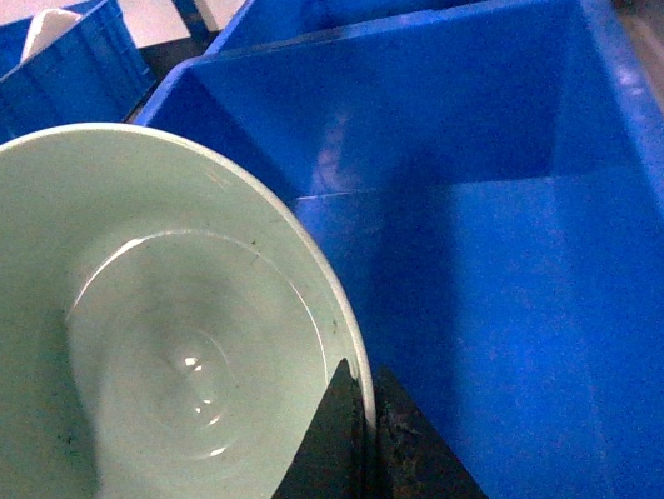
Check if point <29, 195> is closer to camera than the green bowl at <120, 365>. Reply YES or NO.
YES
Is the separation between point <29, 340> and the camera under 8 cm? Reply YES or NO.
NO
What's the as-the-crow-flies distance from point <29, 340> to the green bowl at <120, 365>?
It comes to 27 mm.
